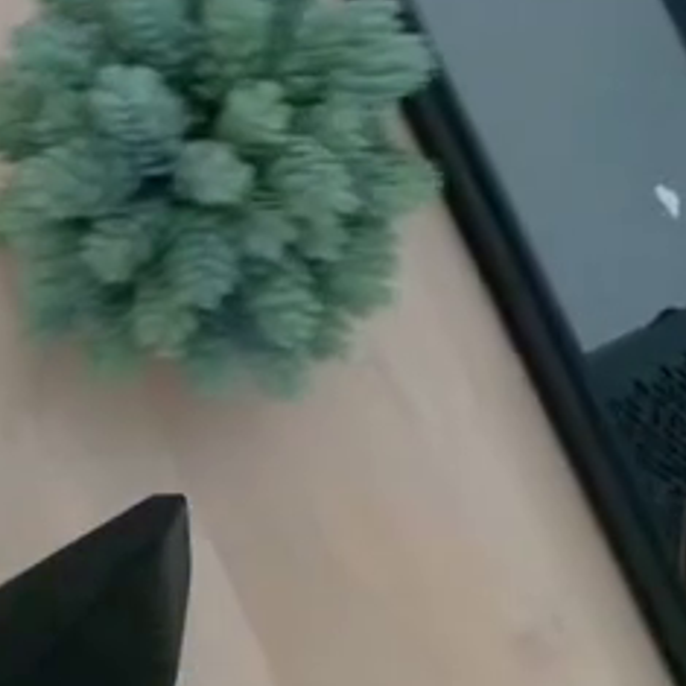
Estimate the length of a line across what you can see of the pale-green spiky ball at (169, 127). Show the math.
Physical span ≈ 12.9 cm
Edge pixels: (11, 43), (396, 247)
Apparent span = √((396 − 11)² + (247 − 43)²) = 436 px
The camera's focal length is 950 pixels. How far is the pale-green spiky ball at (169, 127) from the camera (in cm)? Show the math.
Depth = focal length × physical span ÷ apparent span = 950 × 12.9 ÷ 436 = 28.1 cm
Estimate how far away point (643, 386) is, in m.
0.78
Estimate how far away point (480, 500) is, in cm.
40.4
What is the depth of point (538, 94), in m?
1.53
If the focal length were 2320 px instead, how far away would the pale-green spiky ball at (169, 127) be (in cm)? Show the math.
Depth = focal length × physical span ÷ apparent span = 2320 × 12.9 ÷ 436 = 68.6 cm
